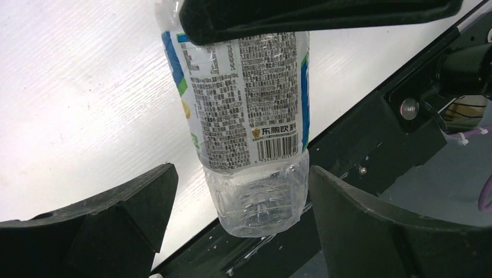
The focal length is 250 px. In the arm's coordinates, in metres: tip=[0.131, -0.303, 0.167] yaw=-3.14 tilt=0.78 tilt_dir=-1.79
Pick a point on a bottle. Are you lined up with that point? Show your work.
Bottle: at (241, 79)
Going straight down, the gripper lands at: (241, 169)
Gap right in the image ≈ -0.006 m
Gap up in the image ≈ 0.048 m
Image right, in the arm's axes = (cos(yaw), sin(yaw)) = (cos(-3.14), sin(-3.14)) = (-1.000, -0.002)
Image up, in the arm's axes = (-sin(yaw), cos(yaw)) = (0.002, -1.000)
Move = gap right × image right + gap up × image up = -0.006 × (-1.000, -0.002) + 0.048 × (0.002, -1.000) = (0.006, -0.048) m
New position = tip + move = (0.131, -0.303) + (0.006, -0.048) = (0.137, -0.351) m
Distance to move = √(0.006² + (-0.048)²) = 0.048 m
Lined up (within 0.02 m)? 0.048 ≥ 0.02, so no
